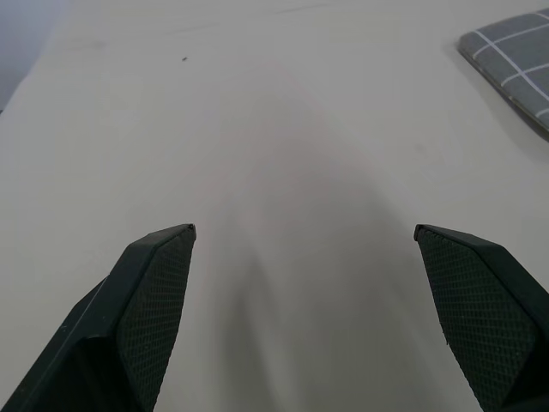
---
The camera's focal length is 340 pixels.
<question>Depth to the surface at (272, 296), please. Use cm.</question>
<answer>Roughly 14.4 cm from the viewpoint.</answer>
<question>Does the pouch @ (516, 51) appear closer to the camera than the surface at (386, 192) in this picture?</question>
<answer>No</answer>
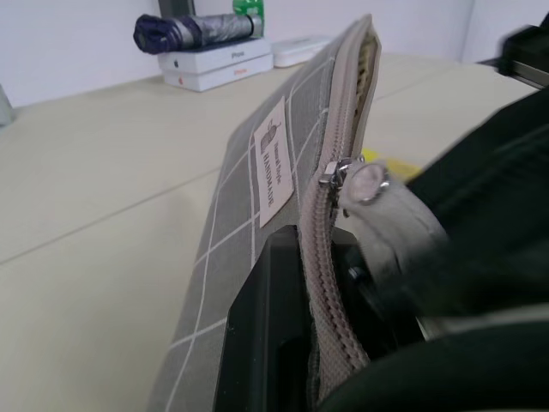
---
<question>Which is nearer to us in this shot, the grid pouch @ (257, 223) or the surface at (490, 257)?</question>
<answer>Closer: the surface at (490, 257)</answer>
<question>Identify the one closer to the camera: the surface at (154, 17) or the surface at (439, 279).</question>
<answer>Closer: the surface at (439, 279)</answer>
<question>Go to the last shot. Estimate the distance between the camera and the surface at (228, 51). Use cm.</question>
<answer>Depth: 51.9 cm.</answer>
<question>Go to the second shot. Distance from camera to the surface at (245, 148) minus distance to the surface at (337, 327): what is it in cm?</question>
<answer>Roughly 12.1 cm farther from the camera.</answer>
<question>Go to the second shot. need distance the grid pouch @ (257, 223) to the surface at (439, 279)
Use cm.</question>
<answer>That's roughly 7.7 cm.</answer>
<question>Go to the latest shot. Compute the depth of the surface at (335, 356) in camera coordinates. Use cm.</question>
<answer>The camera is 6.4 cm from the surface at (335, 356).</answer>
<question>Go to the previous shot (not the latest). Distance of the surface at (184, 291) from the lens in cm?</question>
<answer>Somewhere near 9.2 cm.</answer>
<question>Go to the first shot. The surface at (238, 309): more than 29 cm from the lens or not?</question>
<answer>No</answer>
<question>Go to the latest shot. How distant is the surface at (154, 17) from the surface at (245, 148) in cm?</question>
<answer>That's roughly 38.8 cm.</answer>
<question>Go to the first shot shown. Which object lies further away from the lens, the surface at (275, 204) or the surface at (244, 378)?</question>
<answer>The surface at (275, 204) is further away.</answer>
